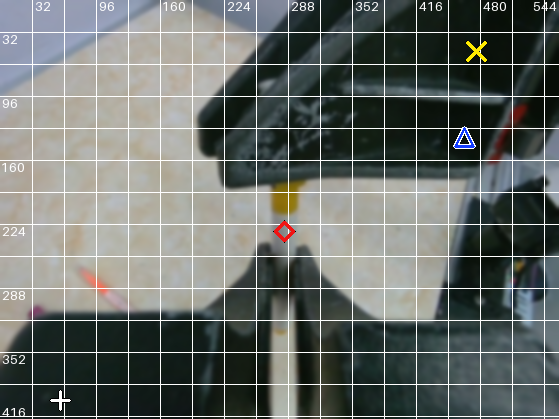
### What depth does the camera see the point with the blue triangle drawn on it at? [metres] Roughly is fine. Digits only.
0.10

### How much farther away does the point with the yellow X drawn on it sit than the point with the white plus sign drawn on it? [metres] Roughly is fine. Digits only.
0.07

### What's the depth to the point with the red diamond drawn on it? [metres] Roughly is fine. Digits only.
0.12

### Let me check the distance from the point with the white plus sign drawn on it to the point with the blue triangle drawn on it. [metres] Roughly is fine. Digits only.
0.11

